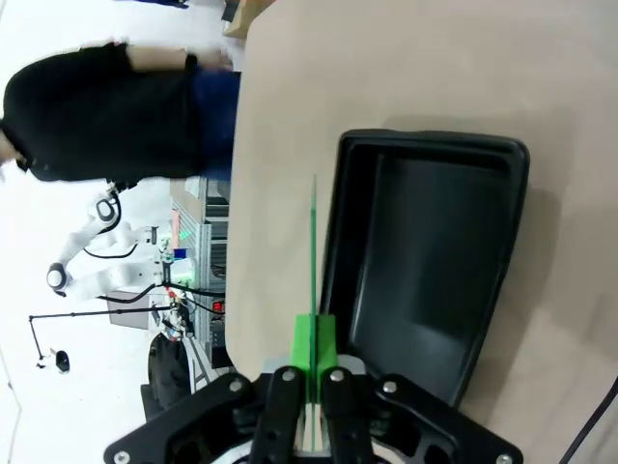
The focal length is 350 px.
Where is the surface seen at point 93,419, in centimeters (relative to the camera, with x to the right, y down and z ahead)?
(-198.0, 163.1, 244.1)

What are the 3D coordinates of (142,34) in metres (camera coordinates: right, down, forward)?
(-1.418, -1.769, 2.336)

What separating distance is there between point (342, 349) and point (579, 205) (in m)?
0.211

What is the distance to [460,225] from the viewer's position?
0.186 meters

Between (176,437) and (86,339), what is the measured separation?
302.2 cm

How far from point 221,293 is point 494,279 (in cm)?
153.7

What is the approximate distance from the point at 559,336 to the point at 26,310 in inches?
124.58

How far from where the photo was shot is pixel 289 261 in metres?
0.381

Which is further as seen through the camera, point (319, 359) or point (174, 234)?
point (174, 234)

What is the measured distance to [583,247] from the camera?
122mm

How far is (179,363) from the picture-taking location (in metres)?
1.542

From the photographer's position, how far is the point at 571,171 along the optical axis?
0.126 metres

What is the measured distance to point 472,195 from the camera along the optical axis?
0.583ft

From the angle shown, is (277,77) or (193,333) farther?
(193,333)

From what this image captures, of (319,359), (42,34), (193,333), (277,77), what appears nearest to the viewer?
(319,359)

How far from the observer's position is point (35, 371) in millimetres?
2162

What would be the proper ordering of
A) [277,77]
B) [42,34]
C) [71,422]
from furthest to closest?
[71,422], [42,34], [277,77]

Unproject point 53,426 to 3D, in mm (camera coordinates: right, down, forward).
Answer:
(-2391, 1736, 2256)

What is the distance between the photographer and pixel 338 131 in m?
0.291

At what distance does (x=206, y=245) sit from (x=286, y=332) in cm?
119.9

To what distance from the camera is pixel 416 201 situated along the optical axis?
216mm

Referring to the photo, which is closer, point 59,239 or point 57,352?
point 57,352

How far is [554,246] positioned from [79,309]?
300.3cm
